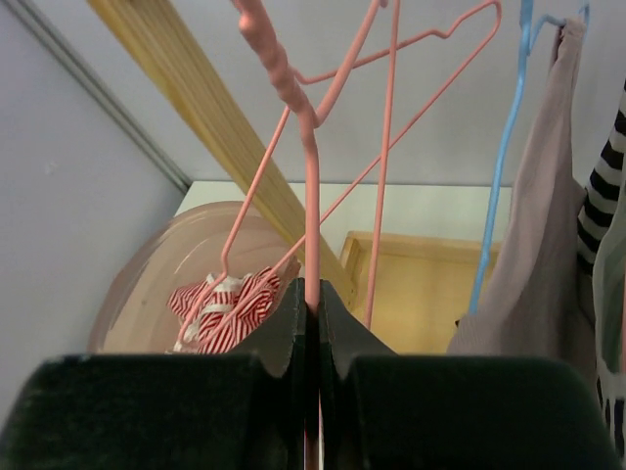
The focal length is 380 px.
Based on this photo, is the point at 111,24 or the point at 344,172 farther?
the point at 344,172

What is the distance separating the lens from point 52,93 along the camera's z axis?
0.716 m

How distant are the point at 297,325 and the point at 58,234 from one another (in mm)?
833

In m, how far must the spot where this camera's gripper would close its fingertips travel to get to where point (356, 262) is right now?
0.553

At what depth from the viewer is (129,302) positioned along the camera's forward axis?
73.8 centimetres

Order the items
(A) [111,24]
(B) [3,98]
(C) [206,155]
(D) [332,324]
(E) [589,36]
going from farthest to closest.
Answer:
(C) [206,155] > (B) [3,98] > (E) [589,36] > (A) [111,24] > (D) [332,324]

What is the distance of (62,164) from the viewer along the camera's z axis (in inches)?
29.36

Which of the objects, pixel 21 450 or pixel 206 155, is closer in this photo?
pixel 21 450

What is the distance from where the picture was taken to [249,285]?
2.179ft

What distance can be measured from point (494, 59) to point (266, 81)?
14.01 inches

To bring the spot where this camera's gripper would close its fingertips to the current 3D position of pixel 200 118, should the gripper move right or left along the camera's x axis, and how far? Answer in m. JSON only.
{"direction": "left", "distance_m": 0.089}

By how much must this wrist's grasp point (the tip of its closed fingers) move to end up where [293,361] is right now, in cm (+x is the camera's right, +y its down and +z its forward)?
(-0.3, 0.4, -7.6)

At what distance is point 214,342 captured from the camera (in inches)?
23.86

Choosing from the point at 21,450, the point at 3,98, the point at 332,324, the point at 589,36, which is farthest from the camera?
the point at 3,98

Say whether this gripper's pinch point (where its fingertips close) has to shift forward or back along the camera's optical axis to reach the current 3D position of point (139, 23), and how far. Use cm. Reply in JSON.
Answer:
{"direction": "forward", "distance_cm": 8.8}

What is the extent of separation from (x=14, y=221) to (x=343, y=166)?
2.043 feet

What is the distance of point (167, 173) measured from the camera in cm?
97.6

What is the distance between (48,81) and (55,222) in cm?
26.5

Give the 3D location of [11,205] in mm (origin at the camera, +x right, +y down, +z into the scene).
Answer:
(-546, -61, 676)

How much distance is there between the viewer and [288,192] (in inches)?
16.86

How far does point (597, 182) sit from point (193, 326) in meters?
0.609

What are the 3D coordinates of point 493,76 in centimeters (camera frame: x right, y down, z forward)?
(24.5, -22.5, 52.6)

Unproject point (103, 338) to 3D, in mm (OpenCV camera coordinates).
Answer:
(-382, 177, 678)

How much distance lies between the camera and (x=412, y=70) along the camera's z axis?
554 millimetres

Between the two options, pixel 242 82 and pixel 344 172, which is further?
pixel 344 172

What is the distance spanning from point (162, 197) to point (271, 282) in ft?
1.602

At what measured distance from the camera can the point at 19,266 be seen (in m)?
0.697
